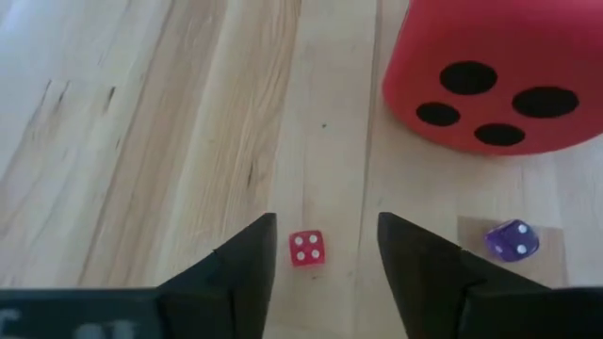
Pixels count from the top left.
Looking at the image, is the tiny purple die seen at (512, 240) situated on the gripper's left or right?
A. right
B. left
A
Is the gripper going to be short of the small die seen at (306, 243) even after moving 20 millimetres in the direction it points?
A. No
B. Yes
A
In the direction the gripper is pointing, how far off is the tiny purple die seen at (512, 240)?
1.0 centimetres
